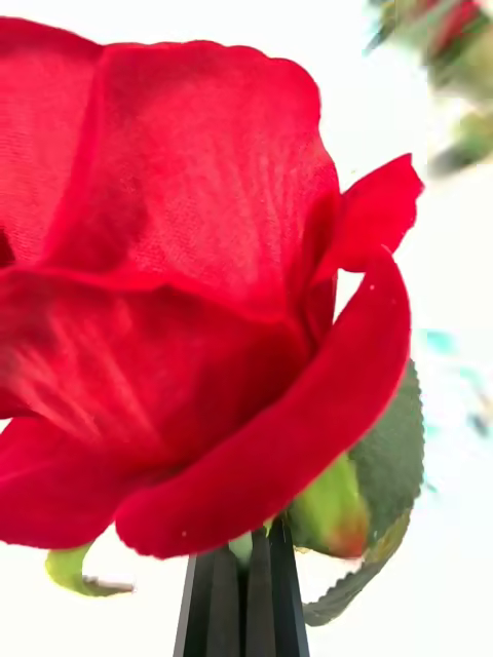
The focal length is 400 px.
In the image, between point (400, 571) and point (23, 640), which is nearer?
point (23, 640)

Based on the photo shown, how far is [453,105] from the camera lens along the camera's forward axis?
0.263 metres

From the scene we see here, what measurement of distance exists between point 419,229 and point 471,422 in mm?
117

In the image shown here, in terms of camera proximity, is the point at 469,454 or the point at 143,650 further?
the point at 469,454

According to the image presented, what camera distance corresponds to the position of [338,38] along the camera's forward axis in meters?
0.249

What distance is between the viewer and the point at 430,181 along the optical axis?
0.249 meters

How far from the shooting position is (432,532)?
0.699 feet

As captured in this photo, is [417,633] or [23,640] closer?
[23,640]

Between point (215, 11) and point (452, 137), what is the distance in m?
0.165

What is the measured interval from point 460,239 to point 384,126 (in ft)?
0.276

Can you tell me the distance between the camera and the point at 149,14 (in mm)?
220

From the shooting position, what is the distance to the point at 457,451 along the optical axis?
224mm

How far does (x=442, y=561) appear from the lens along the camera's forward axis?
212 millimetres

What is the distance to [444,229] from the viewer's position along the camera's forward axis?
0.246 m

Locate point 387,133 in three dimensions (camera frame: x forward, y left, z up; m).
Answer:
(0.246, -0.088, 0.120)

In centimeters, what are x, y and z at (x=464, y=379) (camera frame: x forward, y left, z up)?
(23.2, -12.8, -2.9)

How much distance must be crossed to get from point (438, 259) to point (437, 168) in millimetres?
60

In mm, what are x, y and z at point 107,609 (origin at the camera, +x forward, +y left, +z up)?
(171, 59, -121)

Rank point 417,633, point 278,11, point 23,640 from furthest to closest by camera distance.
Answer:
point 278,11
point 417,633
point 23,640

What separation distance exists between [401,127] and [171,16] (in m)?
0.150

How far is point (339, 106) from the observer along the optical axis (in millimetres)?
241

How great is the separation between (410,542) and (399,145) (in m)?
0.229

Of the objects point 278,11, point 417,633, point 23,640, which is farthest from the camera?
point 278,11
